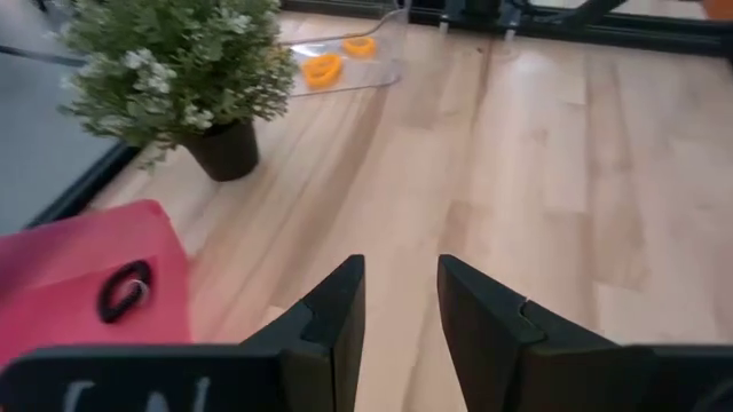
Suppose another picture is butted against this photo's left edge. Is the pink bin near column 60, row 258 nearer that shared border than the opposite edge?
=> yes
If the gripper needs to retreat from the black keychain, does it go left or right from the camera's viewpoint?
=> right
